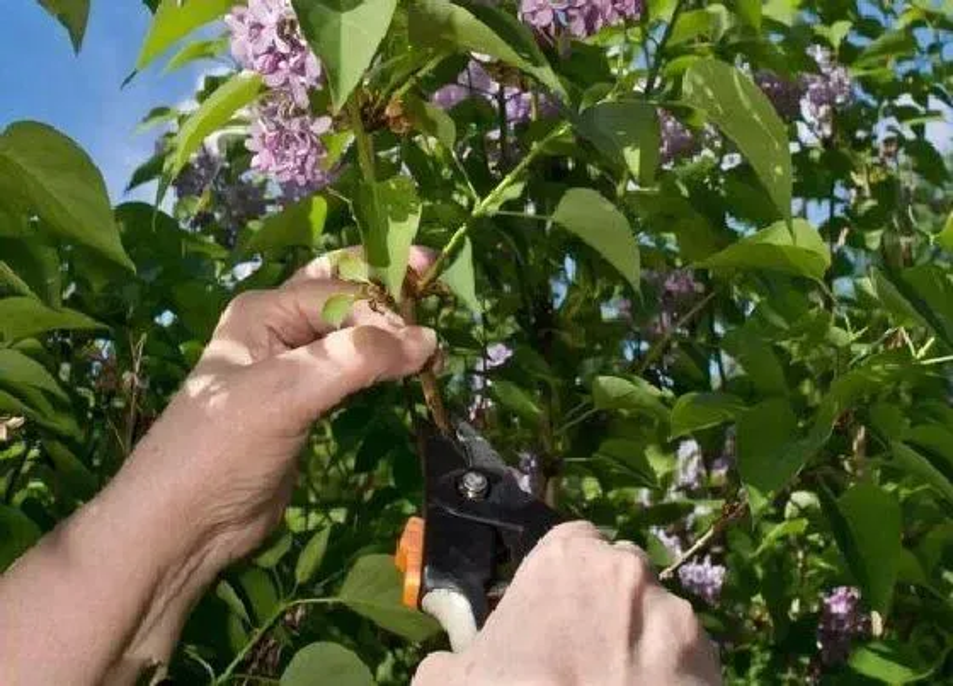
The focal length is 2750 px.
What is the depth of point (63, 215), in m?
1.288
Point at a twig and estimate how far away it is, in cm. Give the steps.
Pixel: (487, 206)
Edges: (417, 291), (567, 123)
Apparent size = sqrt((567 - 417)**2 + (291 - 123)**2) = 225 px
True size ~ 11.1 cm
Depth = focal length * true size / apparent size = 2750 * 11.1 / 225 = 135.7 cm
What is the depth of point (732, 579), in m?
2.089
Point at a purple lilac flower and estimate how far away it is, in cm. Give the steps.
Pixel: (490, 94)
Edges: (436, 91), (553, 109)
Apparent size = sqrt((553 - 436)**2 + (109 - 91)**2) = 118 px
True size ~ 7.6 cm
Depth = focal length * true size / apparent size = 2750 * 7.6 / 118 = 177.1 cm
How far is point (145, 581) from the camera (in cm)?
138.6
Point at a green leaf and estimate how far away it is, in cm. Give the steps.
Pixel: (744, 123)
Edges: (700, 60), (790, 215)
Apparent size = sqrt((790 - 700)**2 + (215 - 60)**2) = 179 px
True size ~ 8.5 cm
Depth = focal length * true size / apparent size = 2750 * 8.5 / 179 = 130.6 cm
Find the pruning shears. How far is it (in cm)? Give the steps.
Pixel: (467, 531)
Edges: (453, 649), (475, 429)
Apparent size = sqrt((475 - 453)**2 + (649 - 429)**2) = 221 px
True size ~ 10.6 cm
Depth = focal length * true size / apparent size = 2750 * 10.6 / 221 = 131.9 cm
